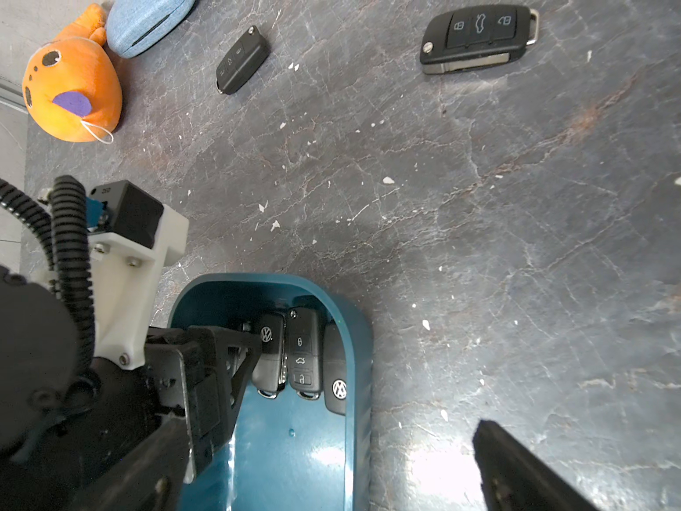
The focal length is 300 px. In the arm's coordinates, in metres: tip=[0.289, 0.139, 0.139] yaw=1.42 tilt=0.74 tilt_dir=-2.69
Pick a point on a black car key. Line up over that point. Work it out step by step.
Black car key: at (484, 35)
Going straight down, the gripper lands at: (421, 363)
Gap right in the picture: about 0.051 m
Gap up in the picture: about 0.198 m
Picture right, in the arm's axes = (cos(yaw), sin(yaw)) = (cos(1.42), sin(1.42)) = (0.150, 0.989)
Picture up, in the arm's axes = (-sin(yaw), cos(yaw)) = (-0.989, 0.150)
Move = gap right * picture right + gap up * picture up = 0.051 * (0.150, 0.989) + 0.198 * (-0.989, 0.150) = (-0.188, 0.080) m
Goal = tip + move = (0.289, 0.139) + (-0.188, 0.080) = (0.101, 0.219) m
Distance to move = sqrt((-0.188)^2 + 0.080^2) = 0.204 m
Lined up already (within 0.02 m)? 0.204 >= 0.02, so no
